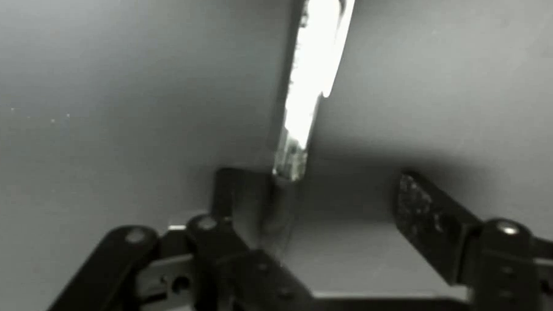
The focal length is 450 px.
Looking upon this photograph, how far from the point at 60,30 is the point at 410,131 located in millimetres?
128

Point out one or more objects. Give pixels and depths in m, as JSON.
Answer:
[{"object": "pen", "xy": [307, 55], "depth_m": 0.149}]

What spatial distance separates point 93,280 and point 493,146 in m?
0.142

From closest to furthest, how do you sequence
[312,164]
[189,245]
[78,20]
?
[189,245], [78,20], [312,164]

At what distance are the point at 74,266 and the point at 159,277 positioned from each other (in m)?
0.094

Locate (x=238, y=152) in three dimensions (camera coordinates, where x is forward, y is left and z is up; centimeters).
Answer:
(16.7, 1.5, 0.1)

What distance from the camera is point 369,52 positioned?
0.154 metres

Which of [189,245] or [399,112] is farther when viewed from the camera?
[399,112]

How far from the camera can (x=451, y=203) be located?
0.470 ft

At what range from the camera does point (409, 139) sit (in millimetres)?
167

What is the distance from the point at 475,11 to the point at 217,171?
4.09 inches

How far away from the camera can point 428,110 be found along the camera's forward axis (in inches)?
6.41

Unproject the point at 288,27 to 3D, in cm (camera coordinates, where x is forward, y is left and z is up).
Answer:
(15.0, -0.4, 4.3)

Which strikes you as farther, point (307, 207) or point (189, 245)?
point (307, 207)

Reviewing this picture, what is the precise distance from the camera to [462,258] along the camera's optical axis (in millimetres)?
105

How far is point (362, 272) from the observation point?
188mm

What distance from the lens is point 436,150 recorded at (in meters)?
0.169

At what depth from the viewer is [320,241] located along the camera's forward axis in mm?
182
